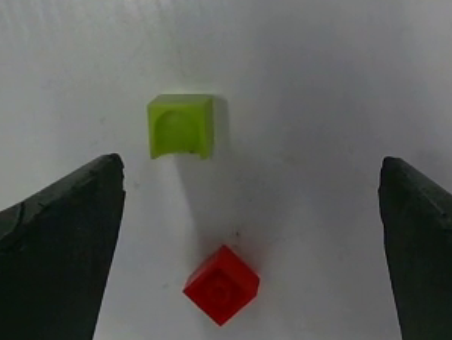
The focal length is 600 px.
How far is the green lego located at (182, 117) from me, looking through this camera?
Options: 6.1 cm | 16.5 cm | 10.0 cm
16.5 cm
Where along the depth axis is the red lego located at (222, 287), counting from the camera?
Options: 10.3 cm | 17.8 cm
17.8 cm
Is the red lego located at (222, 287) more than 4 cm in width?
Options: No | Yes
No
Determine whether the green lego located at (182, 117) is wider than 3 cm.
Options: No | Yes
No
